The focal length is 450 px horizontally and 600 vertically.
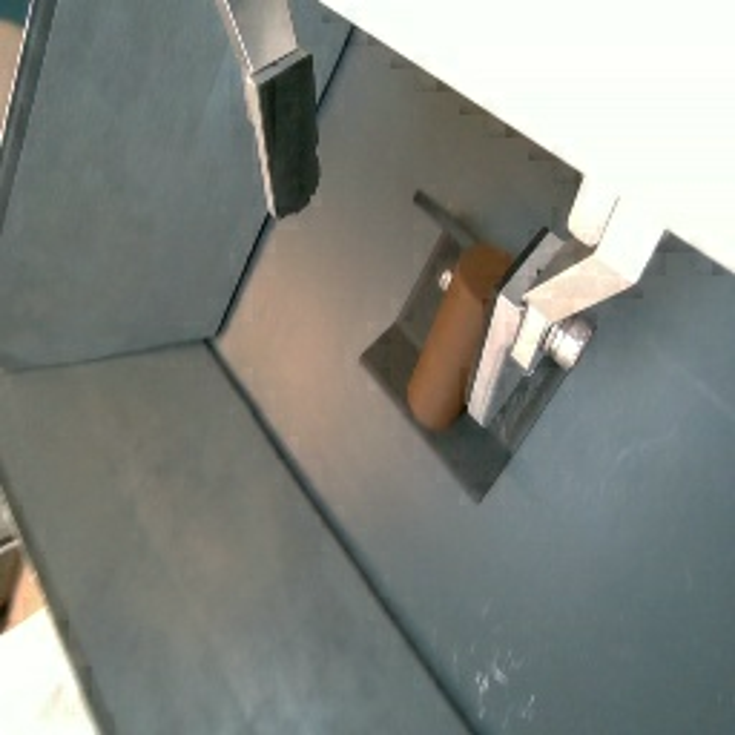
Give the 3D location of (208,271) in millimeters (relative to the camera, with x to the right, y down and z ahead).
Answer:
(-149, -71, 441)

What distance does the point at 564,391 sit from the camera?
1.023ft

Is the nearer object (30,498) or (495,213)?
(495,213)

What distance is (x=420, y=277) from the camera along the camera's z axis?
0.353 metres

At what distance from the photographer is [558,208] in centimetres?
31.0

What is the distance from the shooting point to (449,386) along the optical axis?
0.949 feet

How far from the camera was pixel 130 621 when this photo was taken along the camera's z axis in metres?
0.365

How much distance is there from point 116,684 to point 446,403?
304 mm

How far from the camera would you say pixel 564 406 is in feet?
1.024

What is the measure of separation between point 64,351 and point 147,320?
9.1 centimetres

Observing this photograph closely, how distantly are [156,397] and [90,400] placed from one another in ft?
0.213

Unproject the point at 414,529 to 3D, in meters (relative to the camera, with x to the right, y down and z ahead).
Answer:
(0.046, 0.101, 0.370)

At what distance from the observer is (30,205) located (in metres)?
0.401

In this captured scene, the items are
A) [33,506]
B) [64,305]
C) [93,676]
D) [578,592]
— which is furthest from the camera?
[64,305]

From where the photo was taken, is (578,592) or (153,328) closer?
(578,592)

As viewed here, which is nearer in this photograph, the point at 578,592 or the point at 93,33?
the point at 578,592

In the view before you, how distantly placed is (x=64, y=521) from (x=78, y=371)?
11.9cm

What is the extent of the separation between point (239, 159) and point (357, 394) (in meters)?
0.193

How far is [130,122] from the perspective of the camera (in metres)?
0.385

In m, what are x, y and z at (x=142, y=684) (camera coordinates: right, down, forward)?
(-0.170, 0.186, 0.347)

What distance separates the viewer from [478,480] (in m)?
0.311

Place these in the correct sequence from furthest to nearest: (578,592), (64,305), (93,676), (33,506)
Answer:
1. (64,305)
2. (33,506)
3. (93,676)
4. (578,592)

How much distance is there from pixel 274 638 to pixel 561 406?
26.1cm
